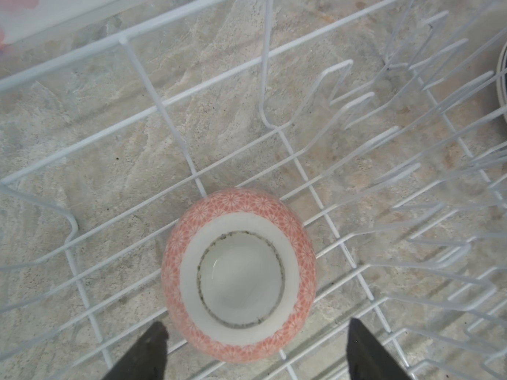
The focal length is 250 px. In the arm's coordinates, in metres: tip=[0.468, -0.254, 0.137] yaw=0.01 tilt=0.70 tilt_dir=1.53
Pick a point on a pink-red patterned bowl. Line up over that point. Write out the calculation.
Pink-red patterned bowl: at (239, 276)
Where the gripper would land: (247, 313)
Offset right in the picture: about -0.005 m
Offset up in the picture: about 0.018 m
Picture right, in the arm's axes = (cos(yaw), sin(yaw)) = (cos(0.01), sin(0.01)) = (1.000, 0.010)
Picture up, in the arm's axes = (-sin(yaw), cos(yaw)) = (-0.010, 1.000)
Move = offset right * picture right + offset up * picture up = -0.005 * (1.000, 0.010) + 0.018 * (-0.010, 1.000) = (-0.005, 0.018) m
New position = tip + move = (0.468, -0.254) + (-0.005, 0.018) = (0.463, -0.236) m
Length of the move = sqrt((-0.005)^2 + 0.018^2) = 0.019 m
Lined up before moving (within 0.02 m)? 0.019 < 0.02, so yes
